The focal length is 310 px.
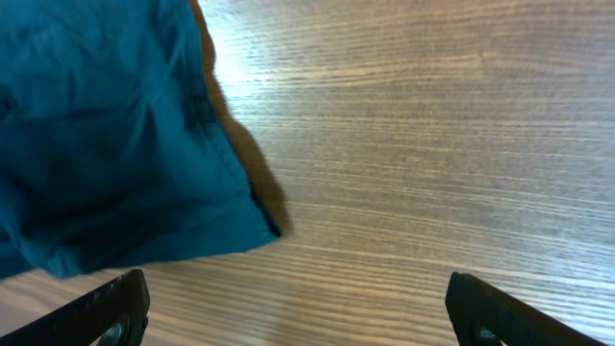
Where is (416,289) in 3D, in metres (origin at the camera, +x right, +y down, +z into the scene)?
(0.080, 0.084, 0.222)

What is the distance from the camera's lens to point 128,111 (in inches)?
10.12

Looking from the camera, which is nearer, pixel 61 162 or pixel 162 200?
pixel 162 200

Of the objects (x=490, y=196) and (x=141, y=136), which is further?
(x=141, y=136)

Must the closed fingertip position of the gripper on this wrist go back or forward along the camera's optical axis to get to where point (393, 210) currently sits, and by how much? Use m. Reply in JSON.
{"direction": "forward", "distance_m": 0.118}

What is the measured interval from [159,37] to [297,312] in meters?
0.245

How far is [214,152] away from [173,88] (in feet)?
0.187

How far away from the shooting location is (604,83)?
0.157m

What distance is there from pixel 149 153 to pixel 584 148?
296 millimetres

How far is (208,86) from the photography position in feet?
0.770

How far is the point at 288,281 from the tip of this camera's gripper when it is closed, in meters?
0.173

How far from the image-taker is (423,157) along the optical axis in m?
0.197

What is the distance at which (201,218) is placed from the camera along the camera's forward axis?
0.264 m

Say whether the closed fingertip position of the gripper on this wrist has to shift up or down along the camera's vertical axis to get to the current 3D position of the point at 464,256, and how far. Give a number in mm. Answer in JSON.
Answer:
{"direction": "down", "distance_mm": 20}

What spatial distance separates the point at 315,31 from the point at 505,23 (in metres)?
0.106

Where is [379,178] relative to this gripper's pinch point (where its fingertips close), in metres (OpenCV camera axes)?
(0.050, -0.031, 0.115)

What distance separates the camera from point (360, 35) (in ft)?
0.622

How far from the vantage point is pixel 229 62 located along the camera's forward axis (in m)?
0.223

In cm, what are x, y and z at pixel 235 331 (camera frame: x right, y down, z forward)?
(-6.6, 15.2, 29.6)

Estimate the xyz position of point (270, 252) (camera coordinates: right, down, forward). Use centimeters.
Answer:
(-2.8, 6.6, 25.7)

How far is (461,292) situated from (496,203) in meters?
0.126

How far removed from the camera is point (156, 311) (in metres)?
0.330

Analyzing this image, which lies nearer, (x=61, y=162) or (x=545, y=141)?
(x=545, y=141)

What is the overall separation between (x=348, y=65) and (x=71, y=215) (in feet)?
0.961

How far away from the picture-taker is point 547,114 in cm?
16.8

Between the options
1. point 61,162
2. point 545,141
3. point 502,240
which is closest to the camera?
point 545,141

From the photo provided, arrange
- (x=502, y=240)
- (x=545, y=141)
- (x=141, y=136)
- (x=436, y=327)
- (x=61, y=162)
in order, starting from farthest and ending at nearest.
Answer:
(x=61, y=162) → (x=141, y=136) → (x=436, y=327) → (x=502, y=240) → (x=545, y=141)
